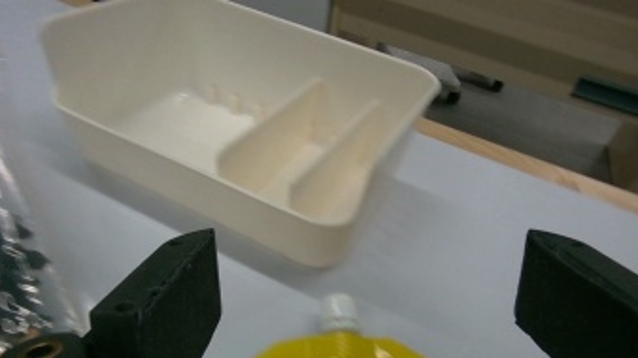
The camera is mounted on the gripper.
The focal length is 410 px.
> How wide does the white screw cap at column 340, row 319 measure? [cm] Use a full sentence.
The breadth of the white screw cap at column 340, row 319 is about 1.7 cm.
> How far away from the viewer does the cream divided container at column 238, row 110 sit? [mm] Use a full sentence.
From the lens, the cream divided container at column 238, row 110 is about 365 mm away.
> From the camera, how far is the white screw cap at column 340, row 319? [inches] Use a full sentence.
Measured from the camera, the white screw cap at column 340, row 319 is 8.4 in away.
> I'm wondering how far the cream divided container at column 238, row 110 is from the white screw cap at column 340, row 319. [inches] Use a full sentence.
The straight-line distance between the white screw cap at column 340, row 319 and the cream divided container at column 238, row 110 is 9.2 in.
